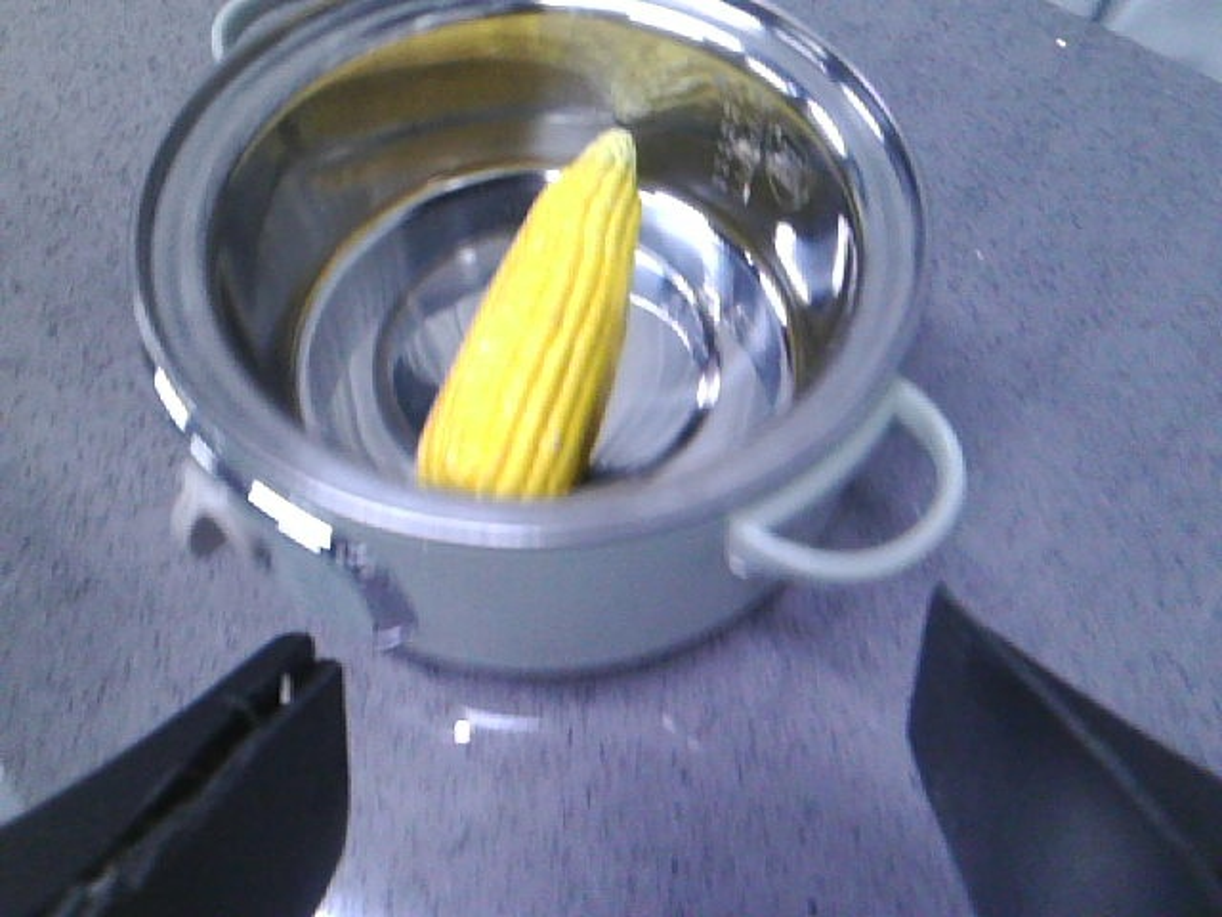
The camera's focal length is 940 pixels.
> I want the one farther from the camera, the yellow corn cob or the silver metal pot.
The silver metal pot.
